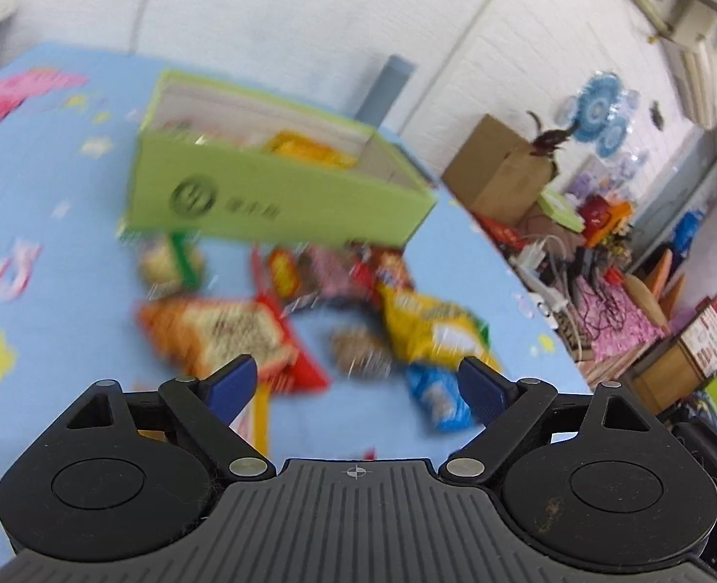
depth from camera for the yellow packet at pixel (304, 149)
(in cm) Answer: about 40.0 centimetres
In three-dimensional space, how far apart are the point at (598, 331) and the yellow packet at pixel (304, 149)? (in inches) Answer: about 39.3 inches
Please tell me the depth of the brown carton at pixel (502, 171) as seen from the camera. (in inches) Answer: about 35.2 inches
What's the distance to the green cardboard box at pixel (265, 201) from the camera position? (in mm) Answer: about 290 millimetres
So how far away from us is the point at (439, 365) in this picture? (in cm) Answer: about 29.0 centimetres
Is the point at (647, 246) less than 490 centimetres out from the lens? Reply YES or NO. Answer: YES
